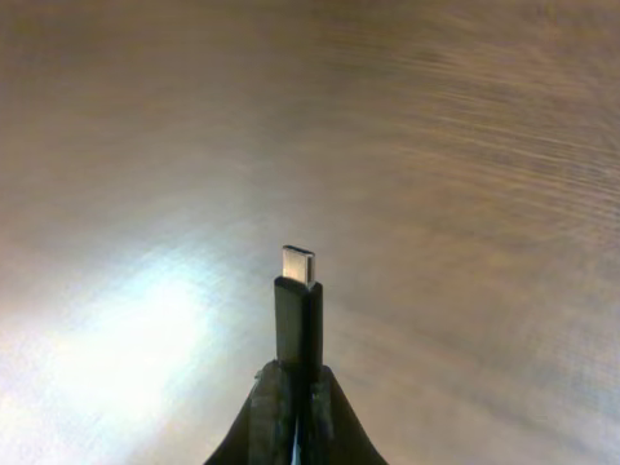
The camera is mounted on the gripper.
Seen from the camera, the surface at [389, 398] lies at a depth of eighteen centimetres.
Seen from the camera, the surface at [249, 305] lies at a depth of twenty-one centimetres.
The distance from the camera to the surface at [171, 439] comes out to twenty-six centimetres.
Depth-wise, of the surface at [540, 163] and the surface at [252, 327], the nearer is the surface at [540, 163].
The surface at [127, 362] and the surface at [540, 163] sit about twenty-five centimetres from each other.
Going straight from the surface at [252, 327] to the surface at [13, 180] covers twenty centimetres.
